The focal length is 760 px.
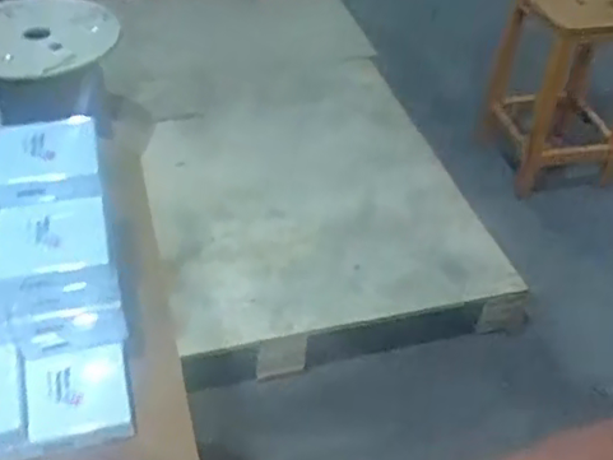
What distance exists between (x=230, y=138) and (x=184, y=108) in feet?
0.46

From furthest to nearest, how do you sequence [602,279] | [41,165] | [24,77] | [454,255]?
[602,279] > [454,255] > [24,77] > [41,165]

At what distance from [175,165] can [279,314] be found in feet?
1.53

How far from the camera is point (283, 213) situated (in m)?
1.81

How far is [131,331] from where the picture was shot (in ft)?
2.16

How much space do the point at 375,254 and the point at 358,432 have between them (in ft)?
1.28

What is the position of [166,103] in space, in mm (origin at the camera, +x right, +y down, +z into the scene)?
(-362, -325, 1992)

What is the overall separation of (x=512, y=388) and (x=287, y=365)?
1.636 ft

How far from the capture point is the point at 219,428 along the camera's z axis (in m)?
1.54

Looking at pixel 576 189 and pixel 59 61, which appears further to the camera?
pixel 576 189

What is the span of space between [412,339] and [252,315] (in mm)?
346

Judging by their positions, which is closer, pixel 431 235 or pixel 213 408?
pixel 213 408

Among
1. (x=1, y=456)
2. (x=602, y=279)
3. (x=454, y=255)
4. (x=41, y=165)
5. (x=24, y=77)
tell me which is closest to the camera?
(x=1, y=456)

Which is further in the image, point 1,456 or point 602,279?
point 602,279

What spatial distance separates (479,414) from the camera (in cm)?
163.4

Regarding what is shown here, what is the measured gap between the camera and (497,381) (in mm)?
1621

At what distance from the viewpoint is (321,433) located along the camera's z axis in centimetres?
160.6

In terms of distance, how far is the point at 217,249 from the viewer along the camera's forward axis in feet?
5.39

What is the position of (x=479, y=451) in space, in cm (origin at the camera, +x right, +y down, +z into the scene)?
(38.1, 48.8, 164.5)

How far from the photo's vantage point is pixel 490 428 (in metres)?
1.64

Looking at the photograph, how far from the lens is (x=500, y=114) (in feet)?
6.91

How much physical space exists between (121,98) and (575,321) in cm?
122.2

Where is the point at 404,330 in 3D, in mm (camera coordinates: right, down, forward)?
(206, 211, 1583)
